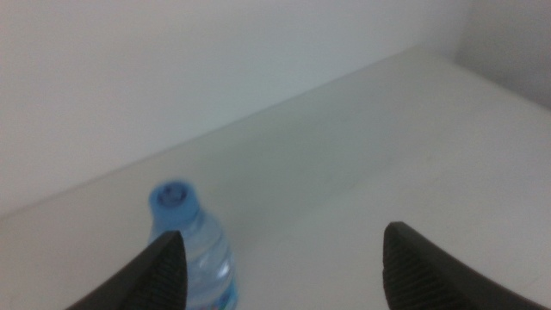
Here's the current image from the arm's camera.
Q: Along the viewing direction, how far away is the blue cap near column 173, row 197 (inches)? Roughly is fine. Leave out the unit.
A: 11
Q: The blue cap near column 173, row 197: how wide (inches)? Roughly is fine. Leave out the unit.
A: 1
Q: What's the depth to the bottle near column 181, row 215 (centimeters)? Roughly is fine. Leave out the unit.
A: 26
